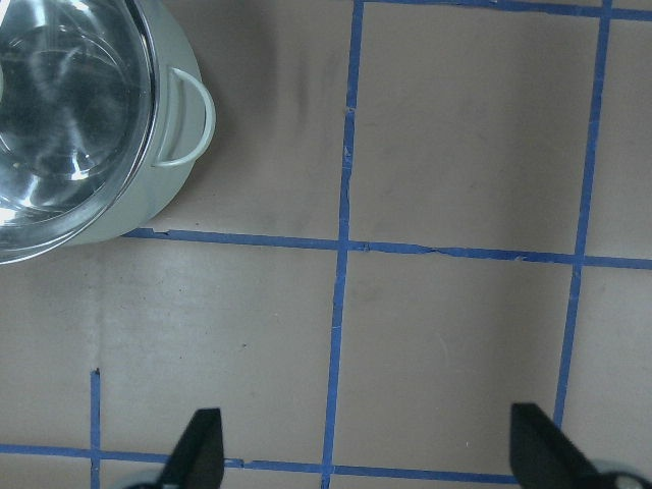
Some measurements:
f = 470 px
(1) Which would the camera see as farther away: the point at (74, 412) or the point at (72, 60)?
Solution: the point at (74, 412)
(2) From the viewpoint of this shot, is the point at (148, 406) under 98 centimetres away? (yes/no)
Solution: yes
(3) Check whether the distance from the camera to the point at (229, 39) is below 76 centimetres. (yes/no)
Solution: yes
(4) Estimate the camera's range to the point at (346, 226). (in centimeters)
Solution: 47.0 centimetres
(5) What's the camera depth reading for the point at (133, 261), in centimeters?
Solution: 47.5 centimetres
